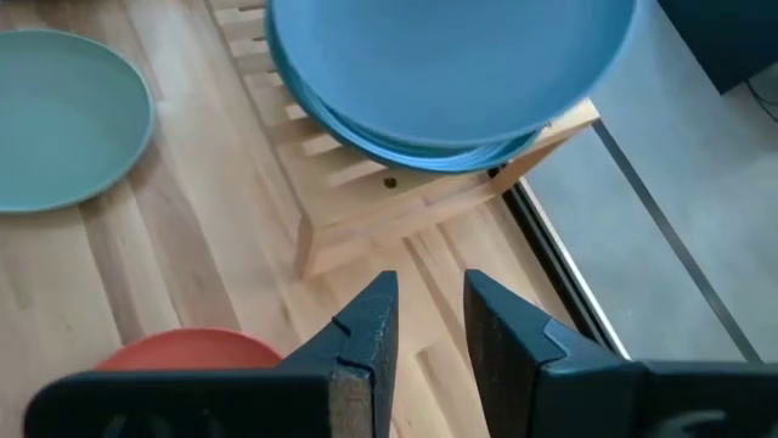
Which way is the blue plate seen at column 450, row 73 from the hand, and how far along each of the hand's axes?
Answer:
right by 20 mm; up by 55 mm; forward by 146 mm
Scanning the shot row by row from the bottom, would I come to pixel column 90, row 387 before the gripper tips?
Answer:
yes
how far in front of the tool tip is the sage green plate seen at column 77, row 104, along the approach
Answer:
roughly 298 mm
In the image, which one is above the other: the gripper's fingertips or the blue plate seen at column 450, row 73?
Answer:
the blue plate seen at column 450, row 73
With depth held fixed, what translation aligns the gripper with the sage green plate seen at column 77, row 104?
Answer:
left by 321 mm; up by 28 mm
